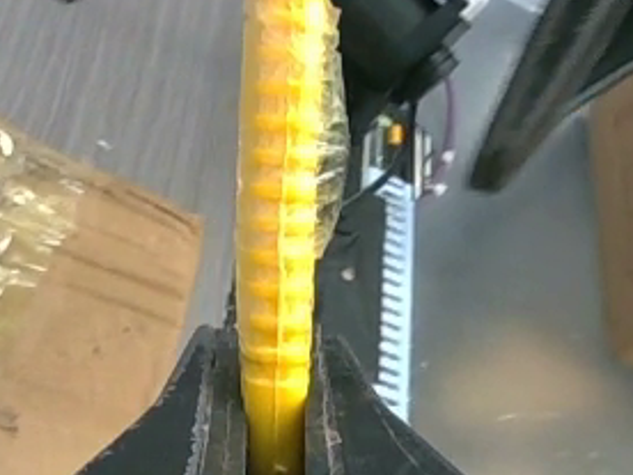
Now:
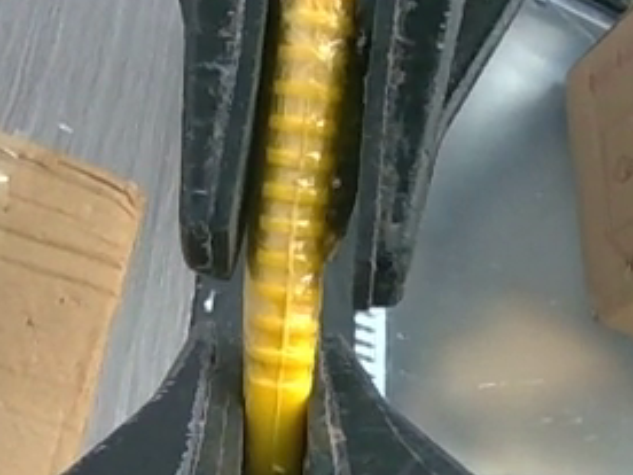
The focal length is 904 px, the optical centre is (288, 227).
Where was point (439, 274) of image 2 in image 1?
[462, 304]
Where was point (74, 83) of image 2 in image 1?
[113, 100]
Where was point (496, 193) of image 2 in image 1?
[519, 226]
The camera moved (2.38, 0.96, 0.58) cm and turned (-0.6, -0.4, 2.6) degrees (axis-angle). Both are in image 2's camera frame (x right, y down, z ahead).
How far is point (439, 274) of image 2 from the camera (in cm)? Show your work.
In image 1: (462, 304)
Lens distortion: small
Without the rotation = (462, 304) rotated by (0.6, 0.4, -2.6) degrees = (472, 286)
Parallax in x = 472 − 439 = 33 px
Pixels from centre = 472 − 288 = 184 px
Depth = (focal length × move right − pixels from centre × move ahead) / parallax = (904 × 2.38 − 184 × 0.58) / 33 = (2151.52 − 106.72) / 33 = 2044.8 / 33 = 62.0 cm
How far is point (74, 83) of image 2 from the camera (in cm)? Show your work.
In image 1: (113, 100)
Lens distortion: small
Without the rotation = (113, 100) rotated by (0.6, 0.4, -2.6) degrees = (113, 98)
Parallax in x = 113 − 74 = 39 px
Pixels from centre = 113 − 288 = -175 px
Depth = (focal length × move right − pixels from centre × move ahead) / parallax = (904 × 2.38 − (-175) × 0.58) / 39 = (2151.52 − (-101.5)) / 39 = 2253.02 / 39 = 57.8 cm
